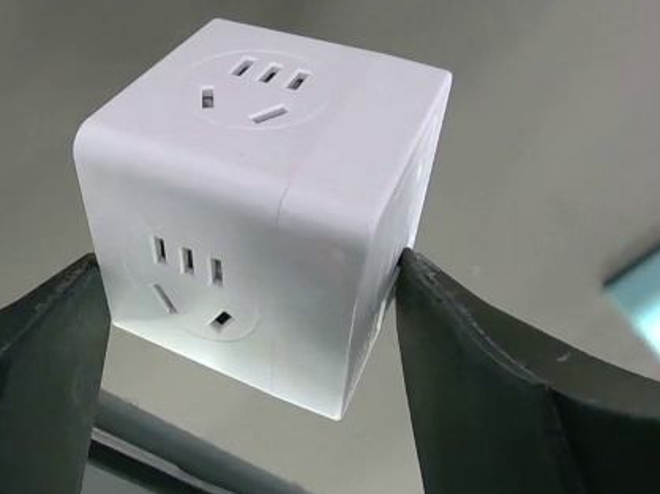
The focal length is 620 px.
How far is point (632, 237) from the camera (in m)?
0.257
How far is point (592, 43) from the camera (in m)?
0.212
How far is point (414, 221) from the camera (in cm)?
14.4
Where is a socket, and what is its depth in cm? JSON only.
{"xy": [256, 172], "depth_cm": 10.5}
